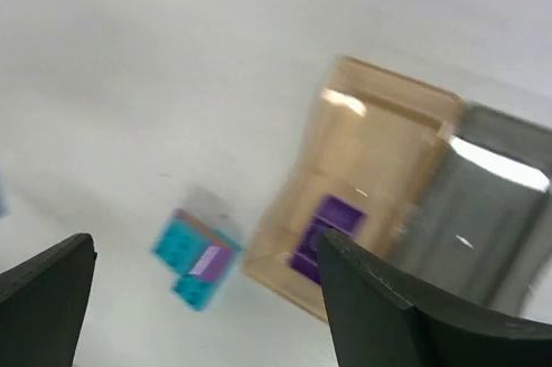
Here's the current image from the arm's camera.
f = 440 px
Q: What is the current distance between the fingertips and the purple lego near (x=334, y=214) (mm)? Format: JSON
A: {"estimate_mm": 183}
